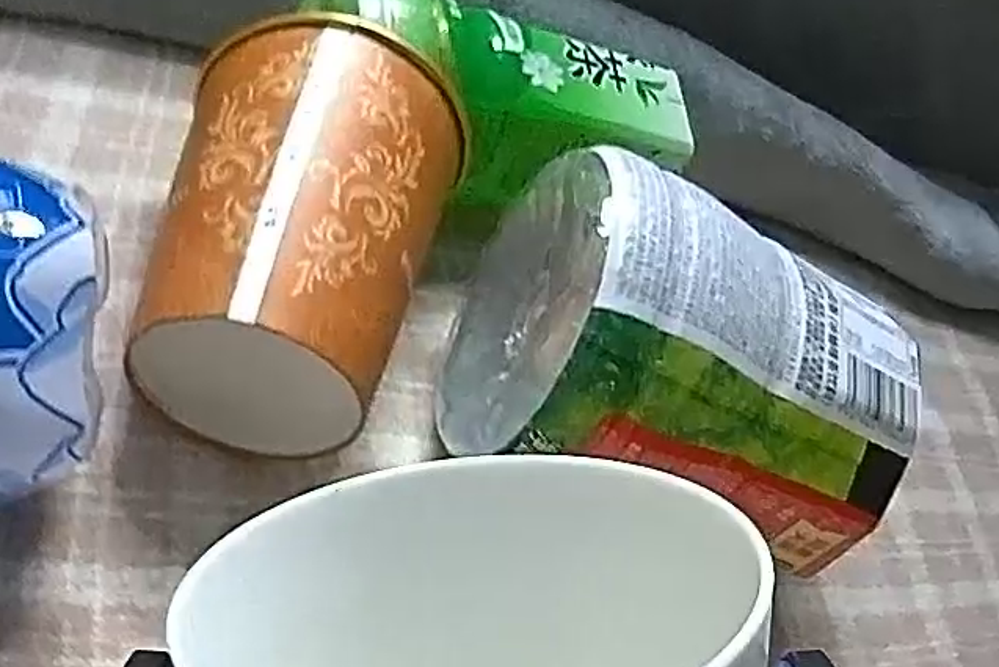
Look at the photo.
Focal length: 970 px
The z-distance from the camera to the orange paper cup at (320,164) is 19.1 cm.
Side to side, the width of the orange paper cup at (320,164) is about 5.5 cm.
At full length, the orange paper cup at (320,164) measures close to 10.0 cm.
